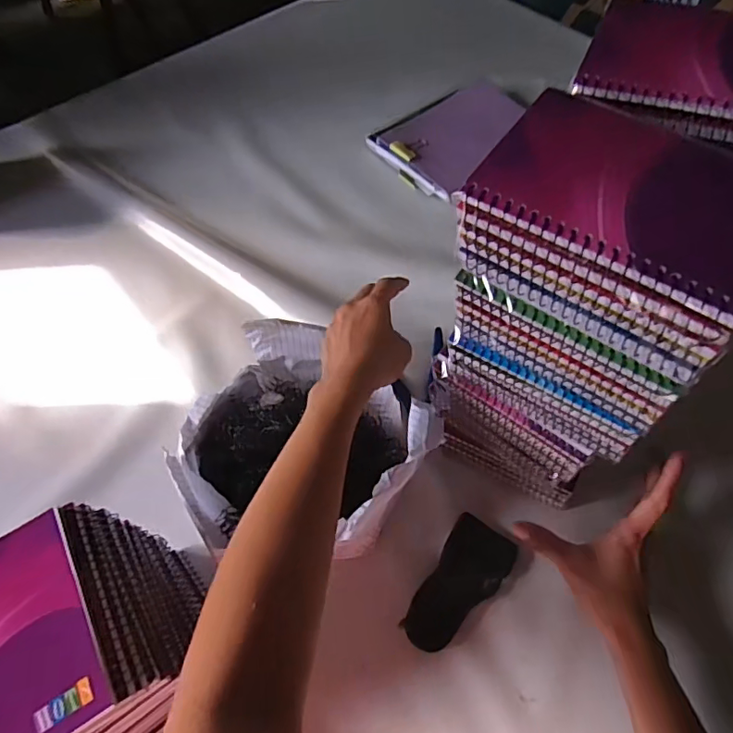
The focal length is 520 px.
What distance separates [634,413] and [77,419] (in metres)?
0.540

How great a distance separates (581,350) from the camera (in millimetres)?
269

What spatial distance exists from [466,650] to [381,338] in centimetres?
27.4

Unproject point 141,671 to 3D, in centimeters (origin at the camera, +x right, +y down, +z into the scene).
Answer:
(-13.1, 17.9, 30.7)

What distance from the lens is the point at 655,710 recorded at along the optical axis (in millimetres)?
336

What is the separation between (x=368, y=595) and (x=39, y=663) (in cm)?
25.0

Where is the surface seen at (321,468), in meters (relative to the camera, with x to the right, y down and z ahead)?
(-0.027, 0.064, 0.323)

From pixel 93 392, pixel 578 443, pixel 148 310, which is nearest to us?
pixel 578 443

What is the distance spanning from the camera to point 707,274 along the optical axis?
0.201 metres

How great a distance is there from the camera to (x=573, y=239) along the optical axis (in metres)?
0.220

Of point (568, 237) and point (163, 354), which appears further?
point (163, 354)

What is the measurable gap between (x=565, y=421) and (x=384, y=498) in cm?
16.1

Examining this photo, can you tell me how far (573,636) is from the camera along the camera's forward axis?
420 millimetres

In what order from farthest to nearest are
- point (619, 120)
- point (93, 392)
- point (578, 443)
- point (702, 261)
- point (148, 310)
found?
point (148, 310)
point (93, 392)
point (578, 443)
point (619, 120)
point (702, 261)

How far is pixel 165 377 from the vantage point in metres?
0.602

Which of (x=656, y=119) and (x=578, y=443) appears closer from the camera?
(x=656, y=119)

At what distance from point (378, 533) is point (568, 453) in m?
0.210

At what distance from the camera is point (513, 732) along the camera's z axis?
1.289 feet

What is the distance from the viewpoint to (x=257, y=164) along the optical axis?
2.605ft

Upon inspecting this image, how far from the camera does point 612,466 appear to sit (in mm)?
471

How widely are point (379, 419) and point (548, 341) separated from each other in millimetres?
280

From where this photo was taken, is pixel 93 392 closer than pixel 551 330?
No

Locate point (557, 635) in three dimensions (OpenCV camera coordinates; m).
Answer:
(0.163, 0.229, 0.424)
